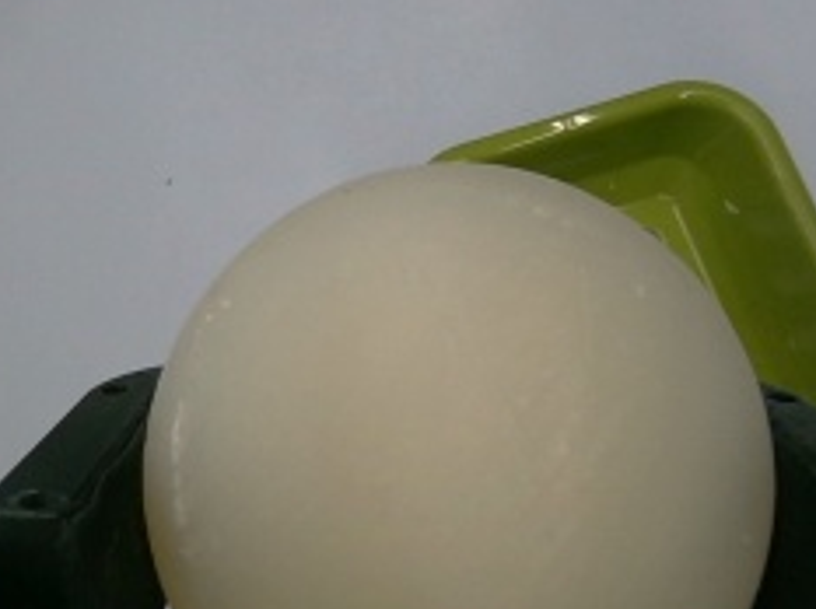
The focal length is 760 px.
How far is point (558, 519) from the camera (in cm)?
7.1
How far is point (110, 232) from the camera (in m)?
0.23
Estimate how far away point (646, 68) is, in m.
0.23
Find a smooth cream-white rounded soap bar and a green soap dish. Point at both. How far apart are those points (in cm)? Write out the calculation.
Smooth cream-white rounded soap bar: at (460, 456), depth ≈ 7.2 cm
Green soap dish: at (674, 152), depth ≈ 19.5 cm
Difference across the image ≈ 9.4 cm
Depth difference = 19.5 − 7.2 = 12.3 cm
Straight-line distance = √(difference across the image² + depth difference²) = √(9.4² + 12.3²) = 15.5 cm
